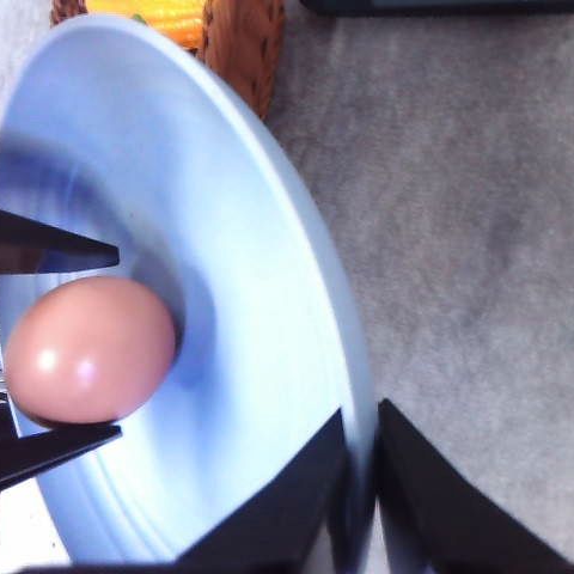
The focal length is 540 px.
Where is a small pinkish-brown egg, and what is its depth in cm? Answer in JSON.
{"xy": [90, 349], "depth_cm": 16.2}
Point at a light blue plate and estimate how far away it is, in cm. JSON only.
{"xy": [128, 148], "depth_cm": 16.9}
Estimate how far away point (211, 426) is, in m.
0.18
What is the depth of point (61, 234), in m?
0.17
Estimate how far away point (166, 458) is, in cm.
19.1
